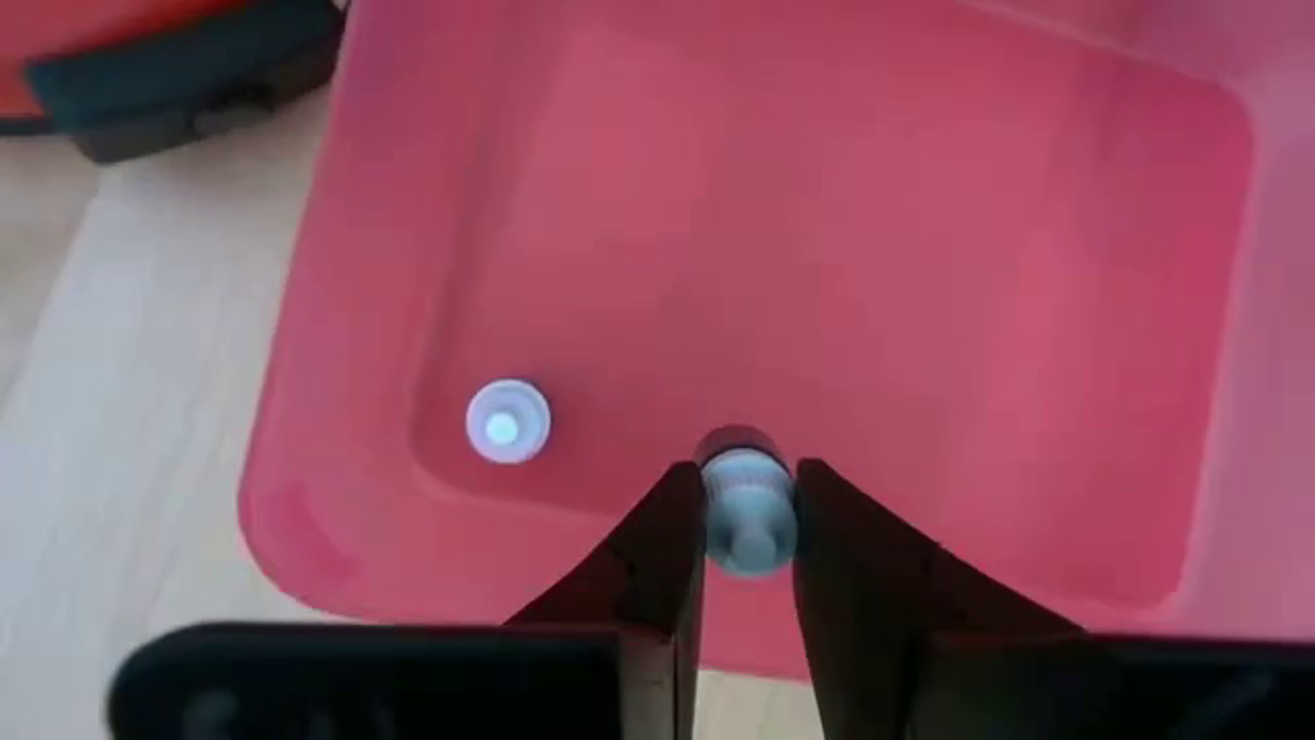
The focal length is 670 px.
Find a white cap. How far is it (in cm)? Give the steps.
Position in the image: (508, 418)
Edges: (508, 379), (508, 463)
Apparent size = 463 − 379 = 84 px
Real size ≈ 2.1 cm
Distance from the camera = focal length × real size ÷ apparent size = 670 × 2.1 ÷ 84 = 16.8 cm
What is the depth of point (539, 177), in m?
0.176
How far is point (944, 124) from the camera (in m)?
0.196
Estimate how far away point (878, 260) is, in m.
0.192
